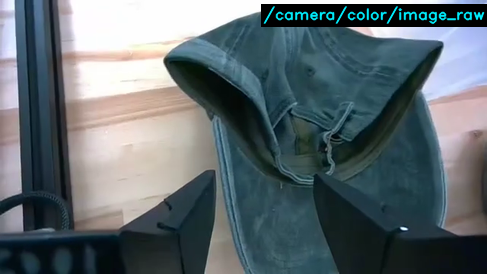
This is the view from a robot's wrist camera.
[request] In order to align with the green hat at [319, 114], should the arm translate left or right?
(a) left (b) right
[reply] b
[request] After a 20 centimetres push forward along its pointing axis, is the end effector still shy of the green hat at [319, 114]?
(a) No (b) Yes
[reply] a
